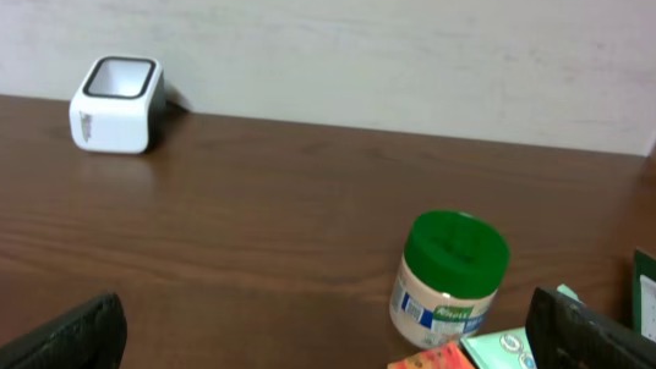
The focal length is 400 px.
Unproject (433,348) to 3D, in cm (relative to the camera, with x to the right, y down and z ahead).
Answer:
(7.4, 11.5, 28.0)

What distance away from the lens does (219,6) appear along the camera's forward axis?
0.532 meters

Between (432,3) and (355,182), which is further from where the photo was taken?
(432,3)

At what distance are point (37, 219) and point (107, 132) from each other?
0.141 meters

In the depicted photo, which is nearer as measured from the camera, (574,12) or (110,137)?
(110,137)

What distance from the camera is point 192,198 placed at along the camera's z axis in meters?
0.418

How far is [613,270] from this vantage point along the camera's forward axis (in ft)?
1.300

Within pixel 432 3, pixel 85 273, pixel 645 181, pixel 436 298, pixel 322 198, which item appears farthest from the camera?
pixel 645 181

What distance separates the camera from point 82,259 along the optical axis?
32.4cm

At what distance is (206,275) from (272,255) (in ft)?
0.196

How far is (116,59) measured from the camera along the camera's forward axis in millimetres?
514

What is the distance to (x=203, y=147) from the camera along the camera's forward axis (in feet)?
1.701

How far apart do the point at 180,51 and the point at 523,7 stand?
48.3 centimetres

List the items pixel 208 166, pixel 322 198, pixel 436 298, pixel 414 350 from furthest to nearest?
pixel 208 166, pixel 322 198, pixel 414 350, pixel 436 298

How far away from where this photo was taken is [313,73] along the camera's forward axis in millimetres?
585

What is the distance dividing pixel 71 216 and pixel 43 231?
2.8 centimetres

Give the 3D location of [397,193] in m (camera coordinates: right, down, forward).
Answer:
(0.082, 0.011, 0.473)

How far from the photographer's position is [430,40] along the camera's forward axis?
0.563 m

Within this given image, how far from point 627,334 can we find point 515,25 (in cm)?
58.2

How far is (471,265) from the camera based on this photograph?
0.249 metres

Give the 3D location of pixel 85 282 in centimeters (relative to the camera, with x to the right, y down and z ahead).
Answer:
(-19.0, 7.7, 30.5)

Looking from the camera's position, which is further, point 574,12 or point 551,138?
point 551,138

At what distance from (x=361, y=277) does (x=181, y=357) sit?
156 mm
